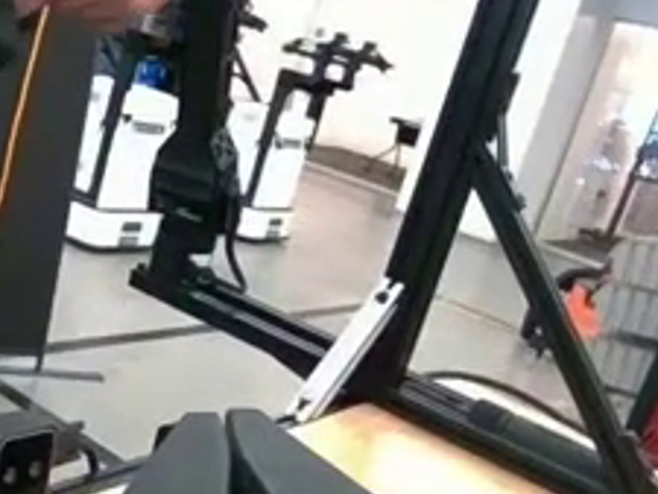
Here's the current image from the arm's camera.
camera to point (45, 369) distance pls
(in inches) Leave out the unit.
105
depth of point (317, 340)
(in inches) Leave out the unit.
35
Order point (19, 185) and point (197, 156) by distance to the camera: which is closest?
point (197, 156)
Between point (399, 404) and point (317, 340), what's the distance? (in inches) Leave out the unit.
4
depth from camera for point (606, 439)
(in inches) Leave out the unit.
30
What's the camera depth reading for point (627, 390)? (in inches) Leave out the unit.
105
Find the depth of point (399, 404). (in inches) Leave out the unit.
32
